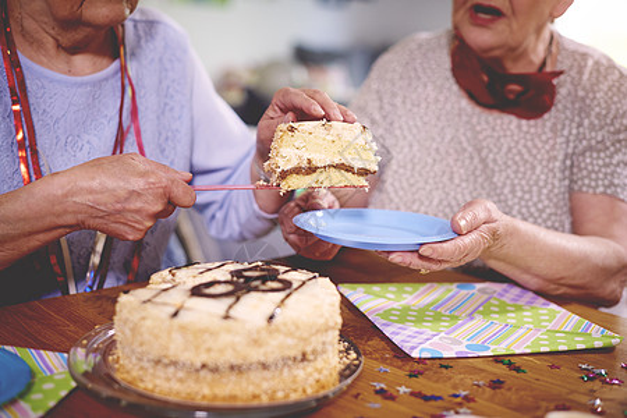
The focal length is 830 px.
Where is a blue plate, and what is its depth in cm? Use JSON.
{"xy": [375, 227], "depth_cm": 91.5}
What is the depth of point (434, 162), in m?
1.17
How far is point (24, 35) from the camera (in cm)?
90.6
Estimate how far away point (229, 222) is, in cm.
109.8
